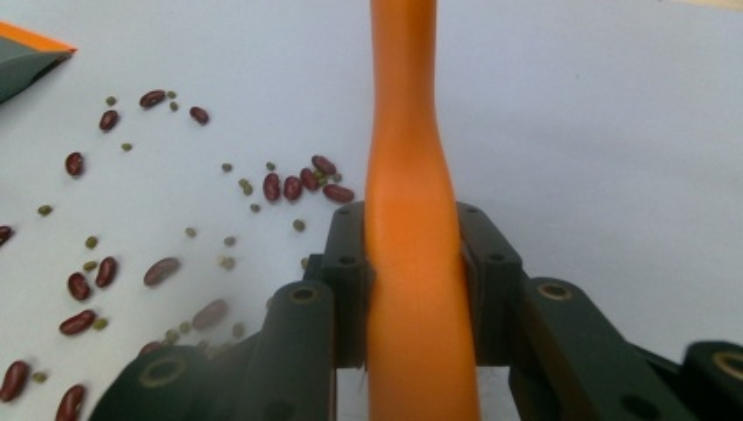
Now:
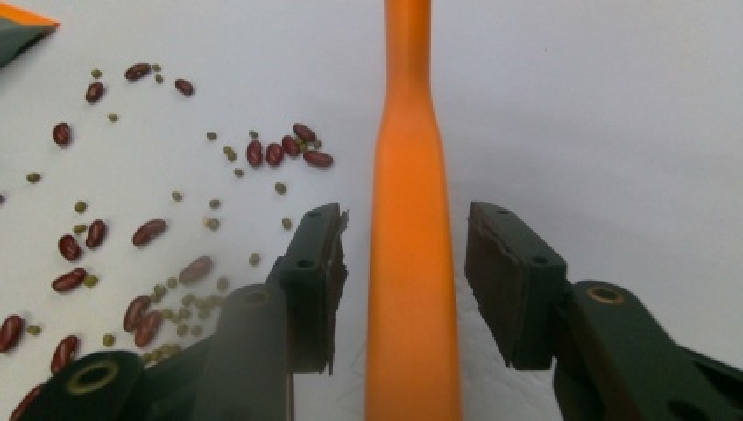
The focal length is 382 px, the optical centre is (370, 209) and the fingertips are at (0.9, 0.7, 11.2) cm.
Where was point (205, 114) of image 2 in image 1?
[221, 144]
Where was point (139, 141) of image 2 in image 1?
[152, 172]
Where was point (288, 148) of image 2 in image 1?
[306, 181]
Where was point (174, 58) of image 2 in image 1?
[189, 85]
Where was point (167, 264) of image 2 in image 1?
[180, 306]
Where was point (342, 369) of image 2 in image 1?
out of view
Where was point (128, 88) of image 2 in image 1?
[143, 116]
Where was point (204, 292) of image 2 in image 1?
[218, 338]
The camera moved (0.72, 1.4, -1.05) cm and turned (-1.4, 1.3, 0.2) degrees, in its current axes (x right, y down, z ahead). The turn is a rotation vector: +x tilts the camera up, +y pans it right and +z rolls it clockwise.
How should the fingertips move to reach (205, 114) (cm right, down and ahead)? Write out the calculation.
Same point in image 1: (221, 144)
Lens distortion: small
With the camera's turn undone = (221, 144) rotated by (1.4, -1.3, -0.2) degrees = (210, 134)
Shift in y = 134 − 114 = 20 px
Pixels from centre = 134 − 209 = -75 px
Depth = (focal length × move down − pixels from centre × move ahead) ÷ shift = (382 × 1.4 − (-75) × (-1.05)) ÷ 20 = (534.8 − 78.75) ÷ 20 = 456.05 ÷ 20 = 22.8 cm
Right of the camera = (x − centre x) × depth ÷ focal length = (205 − 370) × 22.8 ÷ 382 = -9.8 cm
Down from the camera = (y − centre y) × depth ÷ focal length = (114 − 209) × 22.8 ÷ 382 = -5.7 cm
Offset = (right, down, depth) − fingertips = (-9.8, -5.7, 22.8) − (0.9, 0.7, 11.2) = (-10.7, -6.4, 11.6) cm
If I closed now, would that point be between the fingertips? no
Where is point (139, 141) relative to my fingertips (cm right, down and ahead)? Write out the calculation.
Same point in image 1: (152, 172)
Lens distortion: small
With the camera's turn undone = (152, 172) rotated by (1.4, -1.3, -0.2) degrees = (140, 163)
Shift in y = 163 − 141 = 22 px
Pixels from centre = 163 − 209 = -46 px
Depth = (focal length × move down − pixels from centre × move ahead) ÷ shift = (382 × 1.4 − (-46) × (-1.05)) ÷ 22 = (534.8 − 48.3) ÷ 22 = 486.5 ÷ 22 = 22.1 cm
Right of the camera ≈ -13.5 cm
Down from the camera ≈ -4.0 cm
Offset = (right, down, depth) − fingertips = (-13.5, -4.0, 22.1) − (0.9, 0.7, 11.2) = (-14.4, -4.7, 10.9) cm
If I closed now, would that point be between the fingertips? no
